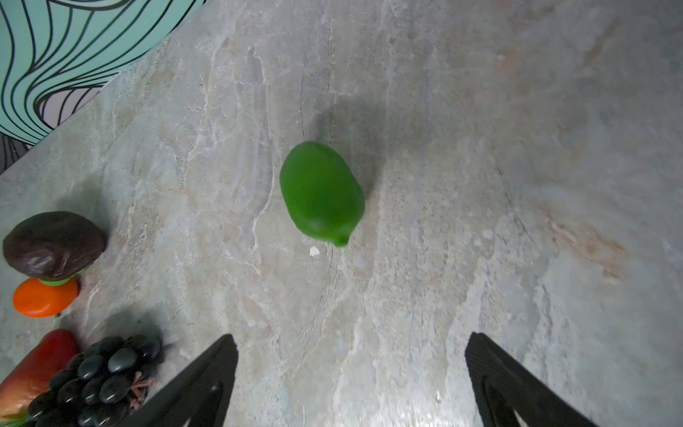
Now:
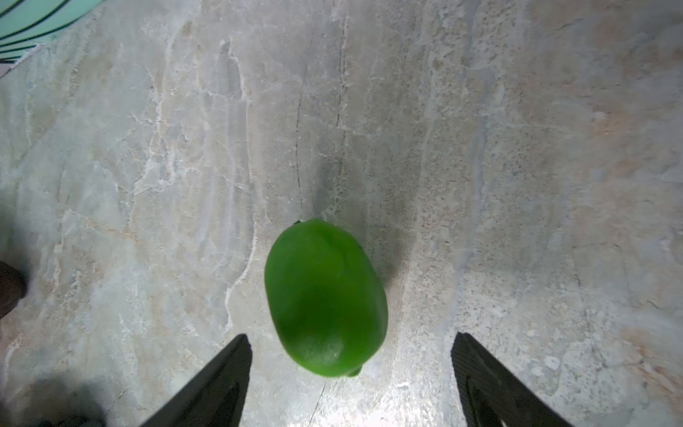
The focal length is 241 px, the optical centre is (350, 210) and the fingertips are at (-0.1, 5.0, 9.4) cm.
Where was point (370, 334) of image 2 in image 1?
[353, 208]
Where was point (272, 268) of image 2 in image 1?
[286, 173]
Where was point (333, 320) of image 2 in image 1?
[330, 201]
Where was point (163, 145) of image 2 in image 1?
[208, 123]
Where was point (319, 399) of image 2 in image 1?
[323, 291]
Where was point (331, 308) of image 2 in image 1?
[327, 194]
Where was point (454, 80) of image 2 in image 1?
[404, 49]
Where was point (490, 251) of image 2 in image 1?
[437, 160]
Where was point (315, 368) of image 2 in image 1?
[319, 233]
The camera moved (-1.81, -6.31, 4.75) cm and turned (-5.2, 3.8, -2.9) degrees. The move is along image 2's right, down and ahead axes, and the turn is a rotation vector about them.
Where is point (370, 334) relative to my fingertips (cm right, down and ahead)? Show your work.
In image 1: (353, 208)
Lens distortion: small
With the camera's turn undone = (353, 208) rotated by (5.2, -3.8, 2.9) degrees = (338, 186)
Parallax in y = 186 - 334 = -148 px
Pixels from centre = 186 - 210 = -24 px
Depth = (focal length · move down - pixels from centre · move ahead) / parallax = (241 · (-6.31) - (-24) · 4.75) / (-148) = (-1520.71 - (-114)) / (-148) = -1406.71 / (-148) = 9.5 cm
Right of the camera ≈ 0.8 cm
Down from the camera ≈ 4.6 cm
Offset = (right, down, depth) - fingertips = (0.8, 4.6, 9.5) - (-0.1, 5.0, 9.4) = (0.9, -0.4, 0.1) cm
Between the fingers? yes
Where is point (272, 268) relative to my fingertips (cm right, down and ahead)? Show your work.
In image 1: (286, 173)
Lens distortion: small
With the camera's turn undone = (286, 173) rotated by (5.2, -3.8, 2.9) degrees = (270, 145)
Parallax in y = 145 - 268 = -123 px
Pixels from centre = 145 - 210 = -65 px
Depth = (focal length · move down - pixels from centre · move ahead) / parallax = (241 · (-6.31) - (-65) · 4.75) / (-123) = (-1520.71 - (-308.75)) / (-123) = -1211.96 / (-123) = 9.9 cm
Right of the camera ≈ -3.2 cm
Down from the camera ≈ 2.2 cm
Offset = (right, down, depth) - fingertips = (-3.2, 2.2, 9.9) - (-0.1, 5.0, 9.4) = (-3.1, -2.8, 0.5) cm
Between the fingers? no
